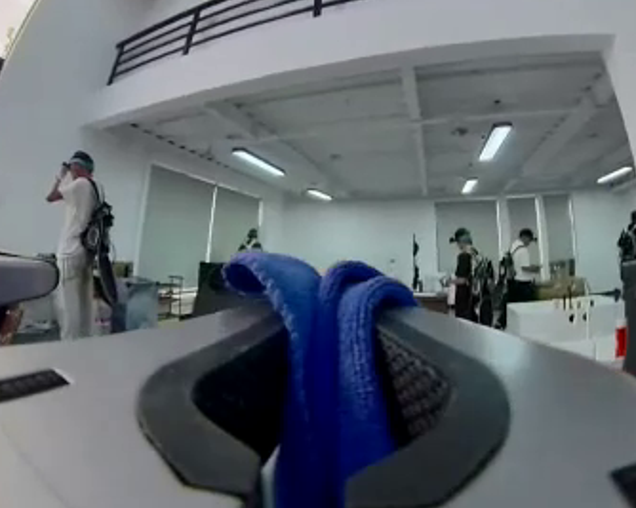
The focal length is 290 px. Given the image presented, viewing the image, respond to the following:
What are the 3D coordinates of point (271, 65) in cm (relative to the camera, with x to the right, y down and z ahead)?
(-37.5, -135.2, 178.5)

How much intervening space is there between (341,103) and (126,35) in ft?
11.14

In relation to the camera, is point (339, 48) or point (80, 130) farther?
point (80, 130)

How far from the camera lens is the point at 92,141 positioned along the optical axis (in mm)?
3031

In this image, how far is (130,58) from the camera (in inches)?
105.14

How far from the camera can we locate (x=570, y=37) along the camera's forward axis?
1.02 metres

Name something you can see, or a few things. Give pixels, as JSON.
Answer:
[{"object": "cloth", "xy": [324, 410]}]

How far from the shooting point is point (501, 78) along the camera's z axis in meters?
1.90

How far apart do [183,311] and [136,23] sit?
4570mm

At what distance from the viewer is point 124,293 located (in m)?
3.39

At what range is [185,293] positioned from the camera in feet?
15.89

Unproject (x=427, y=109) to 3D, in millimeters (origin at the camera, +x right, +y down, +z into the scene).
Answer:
(1157, -1461, 2589)

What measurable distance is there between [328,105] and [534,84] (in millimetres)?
2061

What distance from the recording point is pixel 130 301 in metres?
3.42

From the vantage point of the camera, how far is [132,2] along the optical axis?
8.975ft

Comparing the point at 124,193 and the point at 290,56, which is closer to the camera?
the point at 290,56

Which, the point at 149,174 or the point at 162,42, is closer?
the point at 162,42

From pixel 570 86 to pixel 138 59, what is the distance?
4.90 m
